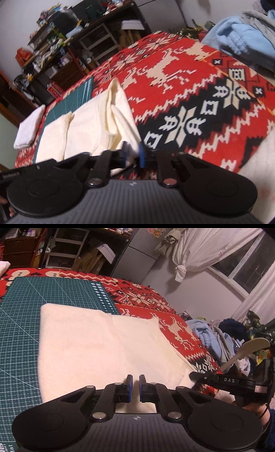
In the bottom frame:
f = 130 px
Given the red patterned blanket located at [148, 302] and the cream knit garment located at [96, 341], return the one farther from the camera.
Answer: red patterned blanket
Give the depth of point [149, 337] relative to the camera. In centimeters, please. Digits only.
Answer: 27.7
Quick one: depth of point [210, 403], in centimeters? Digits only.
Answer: 6.4
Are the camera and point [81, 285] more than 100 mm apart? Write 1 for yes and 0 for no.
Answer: 1
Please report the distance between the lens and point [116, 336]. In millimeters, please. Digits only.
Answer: 216
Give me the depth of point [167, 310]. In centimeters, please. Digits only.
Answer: 50.4
